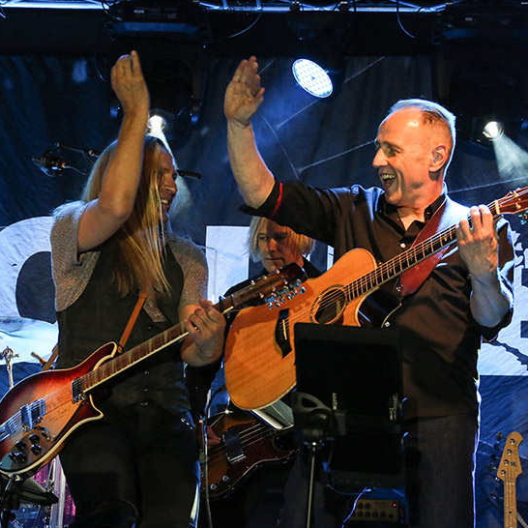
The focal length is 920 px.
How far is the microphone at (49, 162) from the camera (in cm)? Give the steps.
Opposite edges: (35, 165), (59, 150)
True size across the line of sight ~ 19.0 cm
Apparent size = sqrt((59 - 35)**2 + (165 - 150)**2) = 28 px
Distance from the camera = focal length * true size / apparent size = 920 * 19.0 / 28 = 624.3 cm
